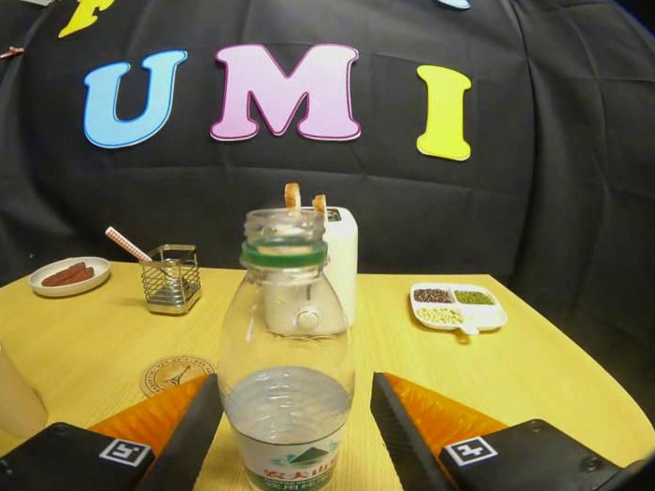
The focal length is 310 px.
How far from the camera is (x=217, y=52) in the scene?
1.932 feet

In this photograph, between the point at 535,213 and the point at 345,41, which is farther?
the point at 535,213

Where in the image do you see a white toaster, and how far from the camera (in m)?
(343, 258), 0.359 m

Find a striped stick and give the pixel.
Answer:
[126, 245]

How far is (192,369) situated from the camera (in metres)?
0.286

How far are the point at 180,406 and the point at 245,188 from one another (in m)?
0.624

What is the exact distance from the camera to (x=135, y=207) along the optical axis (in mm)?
661

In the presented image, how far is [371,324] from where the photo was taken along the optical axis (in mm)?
421

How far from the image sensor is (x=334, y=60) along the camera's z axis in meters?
0.616

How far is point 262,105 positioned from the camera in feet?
2.060

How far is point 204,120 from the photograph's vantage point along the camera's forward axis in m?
0.624

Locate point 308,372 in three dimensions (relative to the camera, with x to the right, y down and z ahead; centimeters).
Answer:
(-0.6, 5.3, 10.2)

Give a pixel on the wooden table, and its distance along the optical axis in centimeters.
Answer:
(536, 372), 28.0 centimeters

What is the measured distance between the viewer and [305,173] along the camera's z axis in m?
0.670

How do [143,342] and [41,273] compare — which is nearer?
[143,342]

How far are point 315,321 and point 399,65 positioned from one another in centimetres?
78.5

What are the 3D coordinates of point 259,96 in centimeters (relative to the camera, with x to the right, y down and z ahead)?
(-15.0, -40.1, 62.3)

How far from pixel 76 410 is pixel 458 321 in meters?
0.493

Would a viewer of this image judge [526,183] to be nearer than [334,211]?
No

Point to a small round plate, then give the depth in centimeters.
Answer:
(69, 277), 47.5 centimeters

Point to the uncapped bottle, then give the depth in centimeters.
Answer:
(285, 355), 10.1 centimeters

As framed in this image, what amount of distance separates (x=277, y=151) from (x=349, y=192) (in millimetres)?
195

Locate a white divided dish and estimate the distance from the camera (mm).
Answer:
[459, 306], 443 mm
